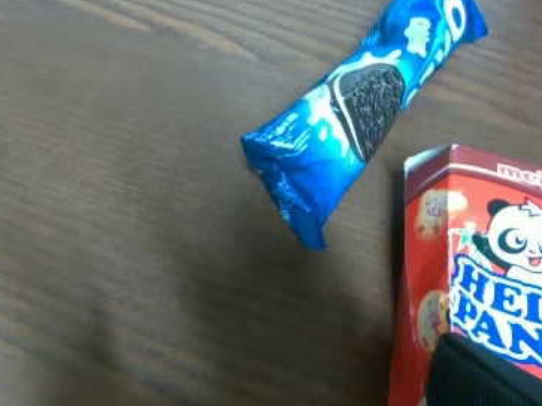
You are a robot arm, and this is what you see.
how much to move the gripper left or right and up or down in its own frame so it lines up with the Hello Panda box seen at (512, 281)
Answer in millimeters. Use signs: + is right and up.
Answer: [+102, -25]
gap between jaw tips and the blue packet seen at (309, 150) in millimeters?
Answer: 109
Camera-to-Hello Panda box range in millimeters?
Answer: 157
